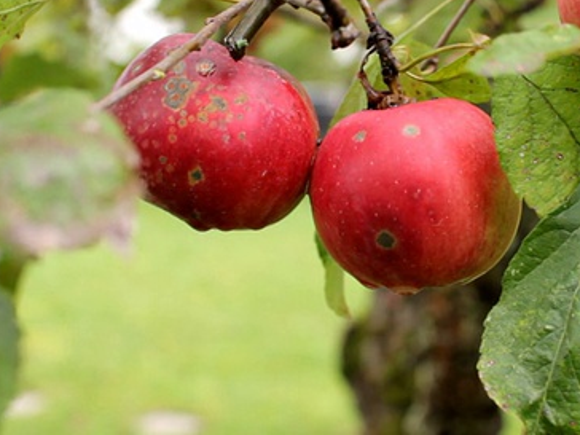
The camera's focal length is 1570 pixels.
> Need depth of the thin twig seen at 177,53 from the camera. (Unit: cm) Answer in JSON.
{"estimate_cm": 48.1}
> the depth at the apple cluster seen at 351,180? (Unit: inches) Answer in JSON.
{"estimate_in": 20.9}
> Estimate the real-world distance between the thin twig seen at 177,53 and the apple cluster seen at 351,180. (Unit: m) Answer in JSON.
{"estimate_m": 0.082}
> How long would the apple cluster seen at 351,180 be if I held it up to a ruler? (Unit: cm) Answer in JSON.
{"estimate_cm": 14.3}
